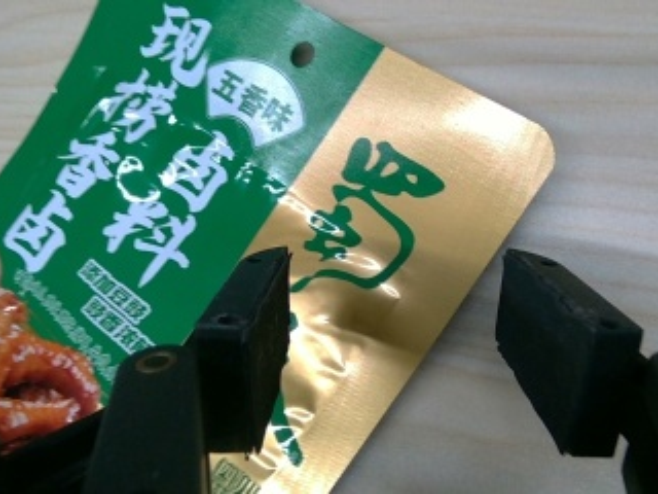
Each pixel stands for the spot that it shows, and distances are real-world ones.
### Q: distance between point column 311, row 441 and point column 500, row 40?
About 127 mm.

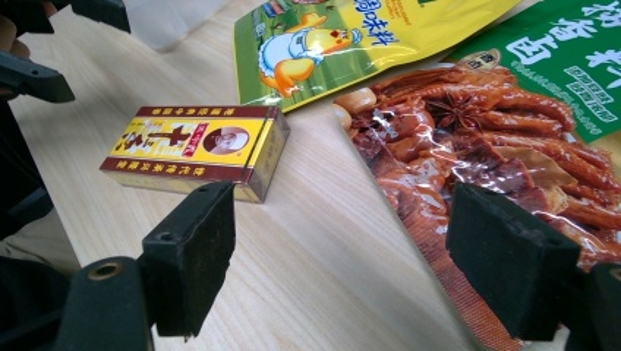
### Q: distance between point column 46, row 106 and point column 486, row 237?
About 426 mm.

